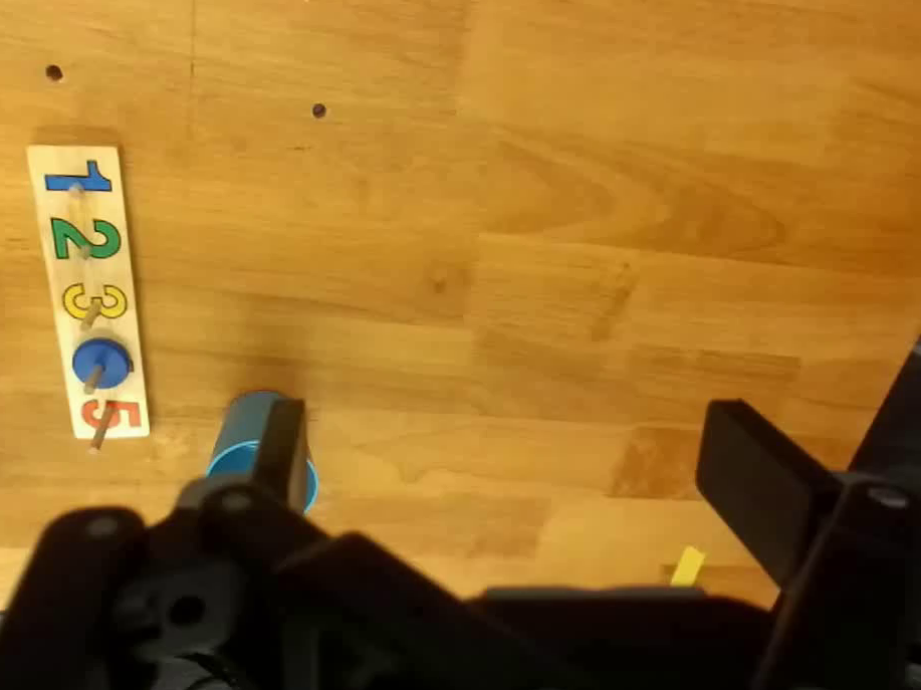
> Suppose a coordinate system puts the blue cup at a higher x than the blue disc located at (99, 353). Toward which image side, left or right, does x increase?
right
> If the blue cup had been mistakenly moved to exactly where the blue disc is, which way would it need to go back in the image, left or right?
right
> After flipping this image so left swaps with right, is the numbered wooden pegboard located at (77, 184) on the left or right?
right
